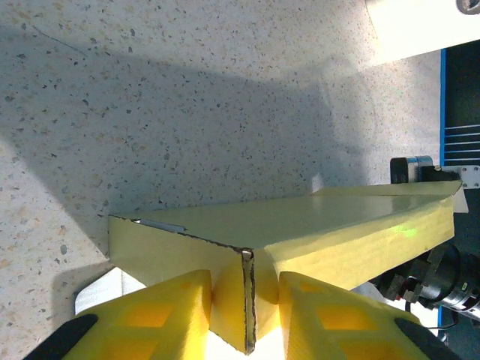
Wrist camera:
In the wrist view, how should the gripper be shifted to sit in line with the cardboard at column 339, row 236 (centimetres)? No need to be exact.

right 4 cm / up 0 cm

